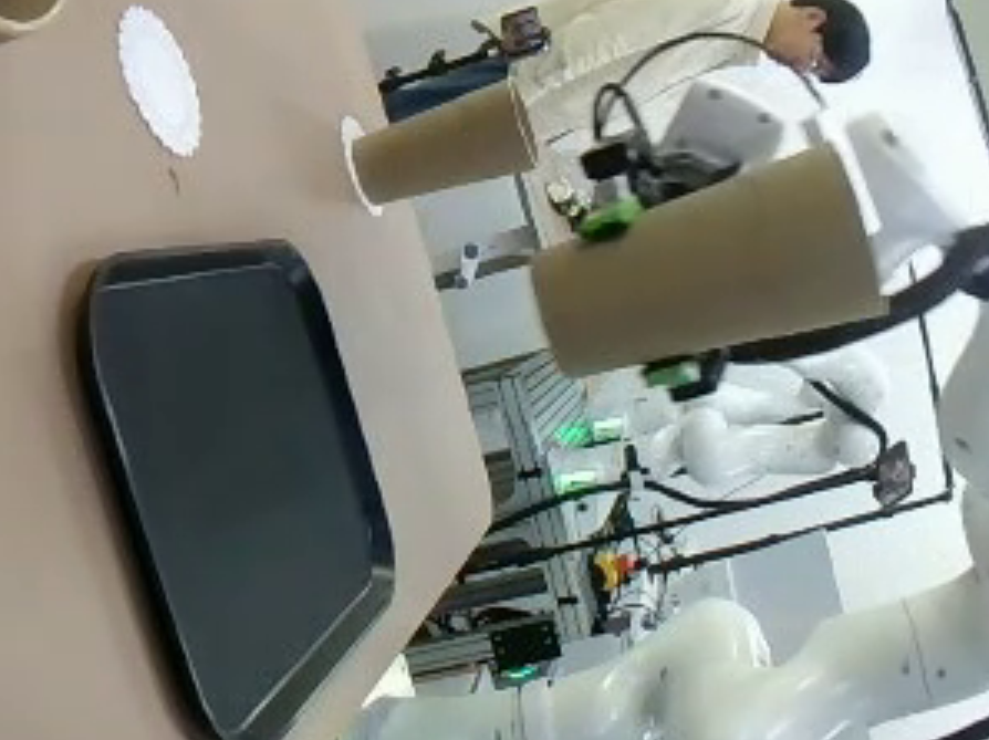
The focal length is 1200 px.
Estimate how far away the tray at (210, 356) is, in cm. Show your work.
Physical size ~ 27.4 cm
Edges: (177, 250), (308, 695)
Size in pixels = sqrt((308 - 177)**2 + (695 - 250)**2) = 464 px
Distance from the camera = focal length * physical size / size in pixels = 1200 * 27.4 / 464 = 70.9 cm
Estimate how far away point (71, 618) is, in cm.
49.1
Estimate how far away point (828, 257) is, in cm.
51.8
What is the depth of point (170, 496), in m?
0.610
